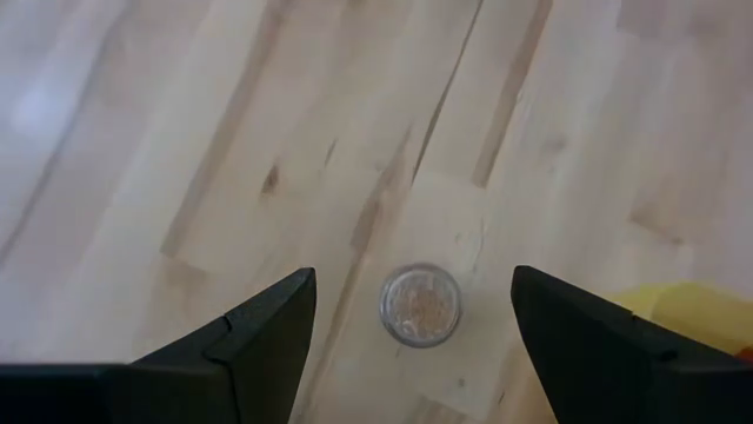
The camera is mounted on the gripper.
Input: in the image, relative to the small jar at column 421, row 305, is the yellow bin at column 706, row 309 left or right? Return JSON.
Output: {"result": "right"}
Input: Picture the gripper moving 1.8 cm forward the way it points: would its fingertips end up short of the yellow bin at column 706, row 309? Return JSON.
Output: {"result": true}
